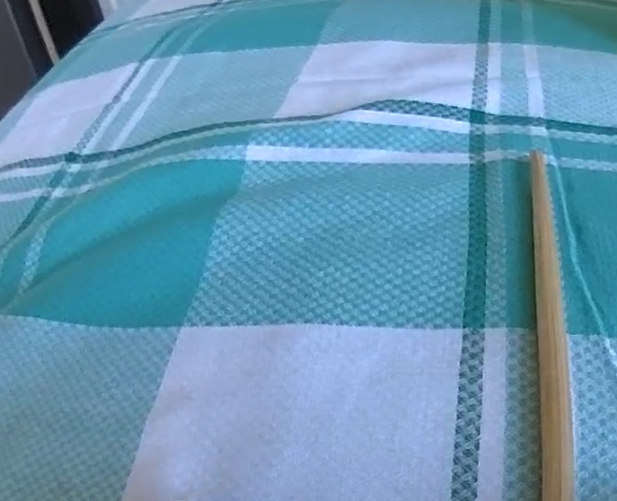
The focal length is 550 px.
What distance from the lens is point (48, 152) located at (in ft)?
0.824

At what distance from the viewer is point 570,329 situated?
0.413 feet

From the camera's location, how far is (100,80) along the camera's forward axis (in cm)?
29.6

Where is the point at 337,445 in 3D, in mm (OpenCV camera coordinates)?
(6, 43, 118)

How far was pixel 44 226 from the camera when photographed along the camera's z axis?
205 mm

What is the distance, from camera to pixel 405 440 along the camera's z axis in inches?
4.54

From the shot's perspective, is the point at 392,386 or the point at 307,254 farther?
the point at 307,254

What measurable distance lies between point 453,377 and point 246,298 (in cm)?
6.2

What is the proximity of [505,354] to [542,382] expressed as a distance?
0.039 feet

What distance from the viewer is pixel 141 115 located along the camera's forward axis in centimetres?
25.0

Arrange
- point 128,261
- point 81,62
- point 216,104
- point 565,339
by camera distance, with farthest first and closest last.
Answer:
1. point 81,62
2. point 216,104
3. point 128,261
4. point 565,339

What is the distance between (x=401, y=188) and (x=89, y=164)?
0.140 meters

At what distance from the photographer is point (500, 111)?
0.647ft

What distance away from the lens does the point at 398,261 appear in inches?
6.01

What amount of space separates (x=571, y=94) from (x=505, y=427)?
0.495 feet

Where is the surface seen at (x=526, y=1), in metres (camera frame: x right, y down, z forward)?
(0.114, -0.149, 0.280)

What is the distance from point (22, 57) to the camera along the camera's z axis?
2.473ft

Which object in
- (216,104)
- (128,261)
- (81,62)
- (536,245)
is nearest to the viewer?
(536,245)

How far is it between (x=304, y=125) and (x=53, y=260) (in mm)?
104

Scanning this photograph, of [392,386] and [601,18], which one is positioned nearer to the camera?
[392,386]

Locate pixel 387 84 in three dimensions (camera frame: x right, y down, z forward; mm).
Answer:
(30, -70, 224)

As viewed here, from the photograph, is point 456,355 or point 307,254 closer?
point 456,355

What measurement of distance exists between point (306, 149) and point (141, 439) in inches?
4.48
